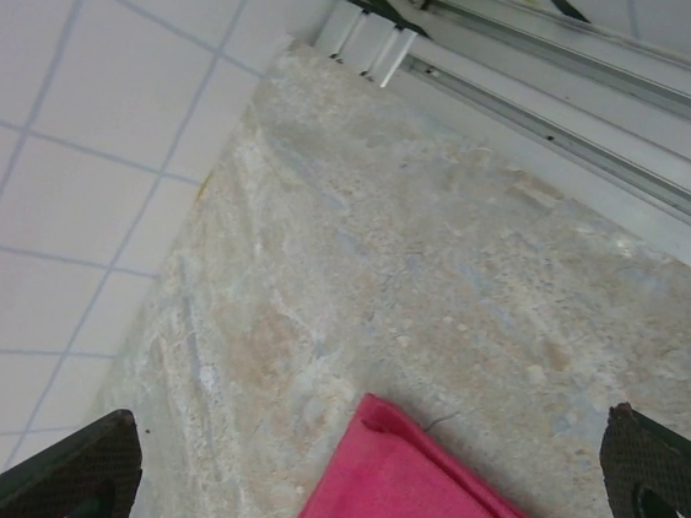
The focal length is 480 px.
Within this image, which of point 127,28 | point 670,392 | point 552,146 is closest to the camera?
point 670,392

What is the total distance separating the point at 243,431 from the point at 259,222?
0.12 metres

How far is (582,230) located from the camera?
0.553 ft

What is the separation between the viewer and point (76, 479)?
0.250 ft

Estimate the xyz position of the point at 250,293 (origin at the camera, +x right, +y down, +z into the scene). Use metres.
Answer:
(-0.053, 0.020, 0.274)

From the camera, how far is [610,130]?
0.17m

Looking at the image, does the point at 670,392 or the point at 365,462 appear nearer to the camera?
the point at 670,392

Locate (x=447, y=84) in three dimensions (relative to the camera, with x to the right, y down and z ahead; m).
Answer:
(0.047, -0.081, 0.221)

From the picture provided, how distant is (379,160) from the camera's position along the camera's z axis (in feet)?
0.76

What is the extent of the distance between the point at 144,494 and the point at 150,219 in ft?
0.57

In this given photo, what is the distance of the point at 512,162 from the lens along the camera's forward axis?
18.9 cm

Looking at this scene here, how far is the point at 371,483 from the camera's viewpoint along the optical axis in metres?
0.20

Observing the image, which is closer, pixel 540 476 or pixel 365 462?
pixel 540 476

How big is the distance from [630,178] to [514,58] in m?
0.09

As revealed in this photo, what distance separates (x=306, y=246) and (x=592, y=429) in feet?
0.51

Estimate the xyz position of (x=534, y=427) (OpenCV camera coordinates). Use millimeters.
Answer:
(67, 60, 168)

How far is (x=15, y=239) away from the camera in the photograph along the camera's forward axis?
26.7cm

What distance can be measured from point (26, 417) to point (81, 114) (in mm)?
225

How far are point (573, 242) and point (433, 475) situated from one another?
10.0 cm

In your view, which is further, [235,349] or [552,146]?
[235,349]

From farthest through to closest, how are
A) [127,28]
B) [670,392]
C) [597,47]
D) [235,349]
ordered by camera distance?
[235,349] > [127,28] > [597,47] > [670,392]

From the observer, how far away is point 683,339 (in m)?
0.14

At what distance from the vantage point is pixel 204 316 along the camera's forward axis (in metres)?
0.30
